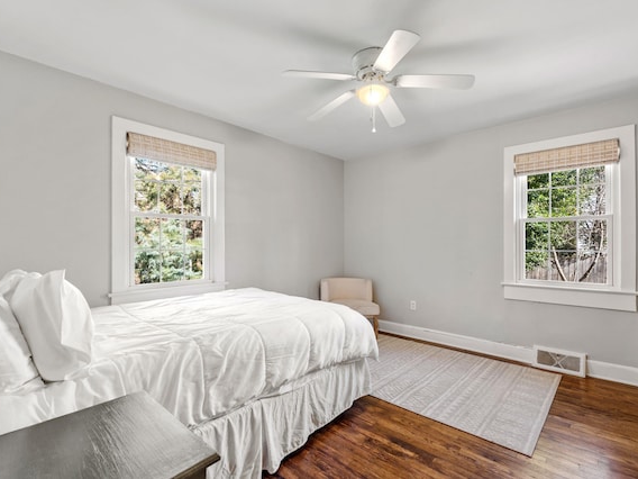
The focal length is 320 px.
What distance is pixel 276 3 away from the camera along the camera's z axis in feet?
5.75

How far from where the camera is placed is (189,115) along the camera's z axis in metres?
3.17

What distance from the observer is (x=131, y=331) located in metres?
1.83

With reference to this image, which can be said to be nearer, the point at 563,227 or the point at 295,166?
the point at 563,227

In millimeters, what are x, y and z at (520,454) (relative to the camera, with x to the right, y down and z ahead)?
(1193, 1272, 1871)

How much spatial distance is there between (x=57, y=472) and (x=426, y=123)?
3655 mm

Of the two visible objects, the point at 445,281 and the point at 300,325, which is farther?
the point at 445,281

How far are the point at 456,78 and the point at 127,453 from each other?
226cm

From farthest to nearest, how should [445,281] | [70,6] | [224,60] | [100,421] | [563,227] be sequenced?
1. [445,281]
2. [563,227]
3. [224,60]
4. [70,6]
5. [100,421]

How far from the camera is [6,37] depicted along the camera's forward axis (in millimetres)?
2071

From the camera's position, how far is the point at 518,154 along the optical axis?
131 inches

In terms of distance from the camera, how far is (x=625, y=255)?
2.78 m

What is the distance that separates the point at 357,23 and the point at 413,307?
10.8 ft

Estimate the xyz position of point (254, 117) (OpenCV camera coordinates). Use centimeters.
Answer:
(-66, -125, 331)

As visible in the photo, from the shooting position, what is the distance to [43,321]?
1.23 m

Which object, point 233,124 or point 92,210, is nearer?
point 92,210

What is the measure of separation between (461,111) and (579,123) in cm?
110

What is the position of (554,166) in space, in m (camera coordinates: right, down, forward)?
(2.32, -0.71, 3.11)

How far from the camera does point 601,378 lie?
287 centimetres

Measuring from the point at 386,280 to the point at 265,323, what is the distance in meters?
2.79

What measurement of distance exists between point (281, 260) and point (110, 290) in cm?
186

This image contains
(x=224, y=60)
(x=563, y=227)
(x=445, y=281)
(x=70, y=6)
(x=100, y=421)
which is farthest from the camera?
(x=445, y=281)

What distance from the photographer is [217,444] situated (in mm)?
1604
